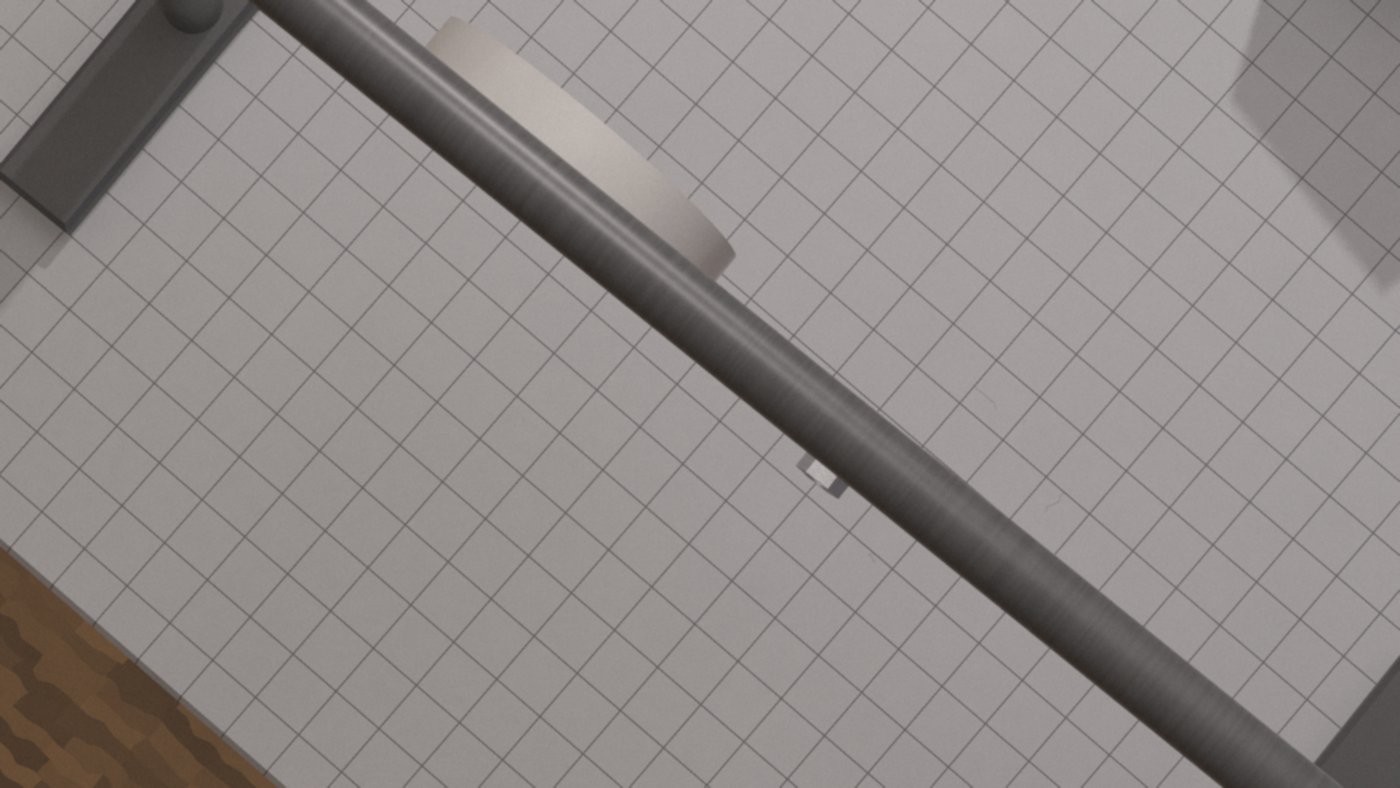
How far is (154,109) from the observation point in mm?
1491

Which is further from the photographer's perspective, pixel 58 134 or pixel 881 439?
pixel 58 134

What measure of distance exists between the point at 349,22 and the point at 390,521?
317mm

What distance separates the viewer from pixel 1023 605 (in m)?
1.192

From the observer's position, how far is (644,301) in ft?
3.933

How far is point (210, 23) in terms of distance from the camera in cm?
148.6

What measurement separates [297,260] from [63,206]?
74 millimetres

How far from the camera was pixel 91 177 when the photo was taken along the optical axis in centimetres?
148.9

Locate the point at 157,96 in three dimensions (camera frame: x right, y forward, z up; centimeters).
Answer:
(-16.8, 149.1, 9.2)

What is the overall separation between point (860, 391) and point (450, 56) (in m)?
0.293

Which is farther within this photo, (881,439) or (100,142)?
(100,142)

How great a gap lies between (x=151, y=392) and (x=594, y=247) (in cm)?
33.1

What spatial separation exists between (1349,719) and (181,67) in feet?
1.357

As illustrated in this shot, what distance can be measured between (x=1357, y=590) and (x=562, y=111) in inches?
15.11

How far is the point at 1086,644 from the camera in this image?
46.84 inches

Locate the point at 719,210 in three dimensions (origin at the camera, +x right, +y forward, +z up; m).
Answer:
(0.006, 1.500, 0.057)

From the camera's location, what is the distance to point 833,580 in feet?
4.886

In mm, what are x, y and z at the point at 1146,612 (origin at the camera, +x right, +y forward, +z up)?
(138, 1488, -68)

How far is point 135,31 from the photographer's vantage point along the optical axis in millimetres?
1493

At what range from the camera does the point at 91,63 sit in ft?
4.895
